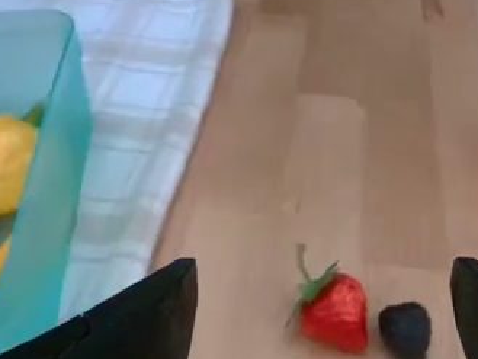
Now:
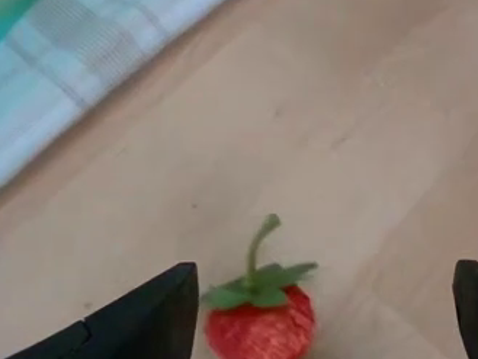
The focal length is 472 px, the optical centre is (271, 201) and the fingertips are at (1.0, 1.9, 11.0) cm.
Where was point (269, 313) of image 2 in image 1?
[335, 285]
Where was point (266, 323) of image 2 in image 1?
[337, 291]
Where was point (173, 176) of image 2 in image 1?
[224, 268]
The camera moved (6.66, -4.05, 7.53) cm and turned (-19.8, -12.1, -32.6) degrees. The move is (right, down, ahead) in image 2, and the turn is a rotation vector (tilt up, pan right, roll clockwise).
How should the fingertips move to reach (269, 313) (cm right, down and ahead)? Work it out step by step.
Match in image 1: (335, 285)
Lens distortion: small
Corrected for the turn = (335, 285) rotated by (19.8, 12.1, 32.6) degrees = (423, 179)
Parallax in x = 423 - 269 = 154 px
Pixels from centre = 423 - 271 = 152 px
Depth = (focal length × move right - pixels from centre × move ahead) / parallax = (472 × 6.66 - 152 × 7.53) / 154 = (3143.52 - 1144.56) / 154 = 1998.96 / 154 = 13.0 cm
Right of the camera = (x - centre x) × depth / focal length = (269 - 271) × 13.0 / 472 = -0.1 cm
Down from the camera = (y - centre y) × depth / focal length = (313 - 201) × 13.0 / 472 = 3.1 cm
From the fingertips = (right, down, depth) - fingertips = (-0.1, 3.1, 13.0) - (1.0, 1.9, 11.0) = (-1.1, 1.2, 2.0) cm
Between the fingers? no
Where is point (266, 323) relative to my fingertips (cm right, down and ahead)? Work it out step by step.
Match in image 1: (337, 291)
Lens distortion: small
Corrected for the turn = (337, 291) rotated by (19.8, 12.1, 32.6) degrees = (421, 185)
Parallax in x = 421 - 266 = 155 px
Pixels from centre = 421 - 271 = 150 px
Depth = (focal length × move right - pixels from centre × move ahead) / parallax = (472 × 6.66 - 150 × 7.53) / 155 = (3143.52 - 1129.5) / 155 = 2014.02 / 155 = 13.0 cm
Right of the camera = (x - centre x) × depth / focal length = (266 - 271) × 13.0 / 472 = -0.1 cm
Down from the camera = (y - centre y) × depth / focal length = (323 - 201) × 13.0 / 472 = 3.4 cm
From the fingertips = (right, down, depth) - fingertips = (-0.1, 3.4, 13.0) - (1.0, 1.9, 11.0) = (-1.1, 1.5, 2.0) cm
Between the fingers? no
